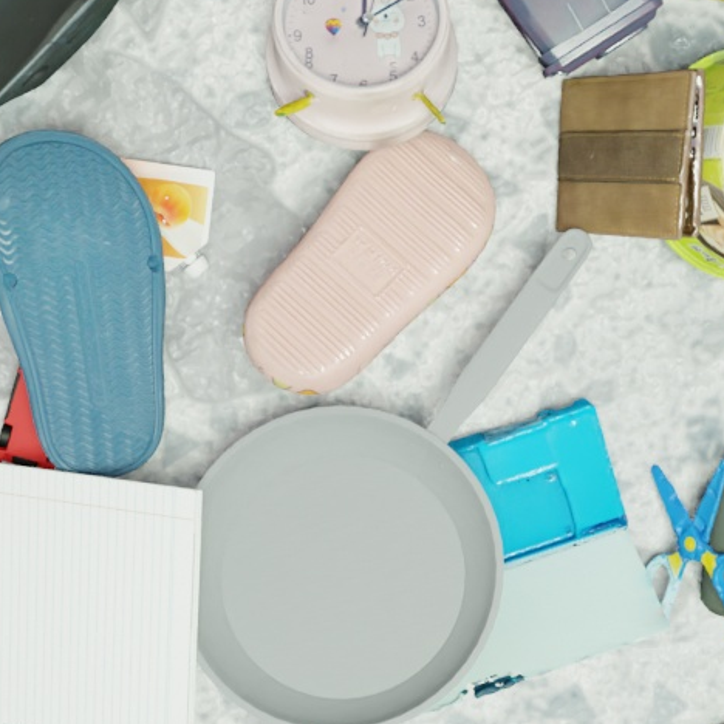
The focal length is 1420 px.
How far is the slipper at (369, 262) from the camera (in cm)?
87.5
